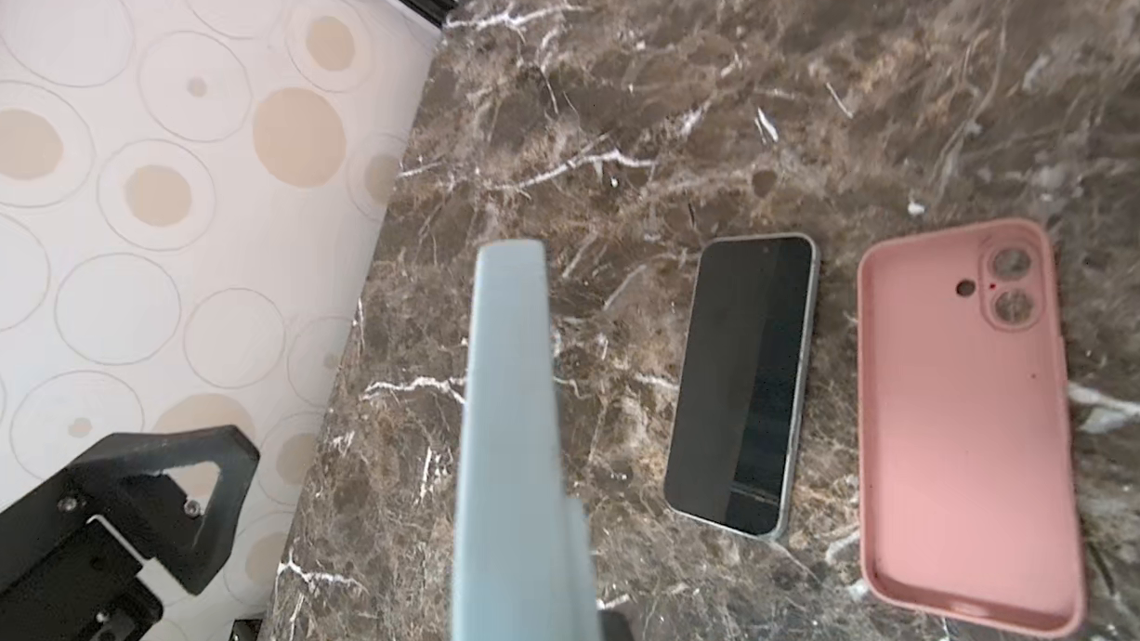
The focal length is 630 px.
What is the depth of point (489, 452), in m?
0.067
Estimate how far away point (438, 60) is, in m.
0.732
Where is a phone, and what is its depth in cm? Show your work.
Position in the image: (732, 451)
Endpoints: (722, 526), (760, 236)
Size in the image = √((760 - 722)² + (526 - 236)²) = 292 px
Real size ≈ 14.5 cm
Distance from the camera = focal length × real size / size in the image = 630 × 14.5 / 292 = 31.3 cm
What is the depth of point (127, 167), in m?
0.613
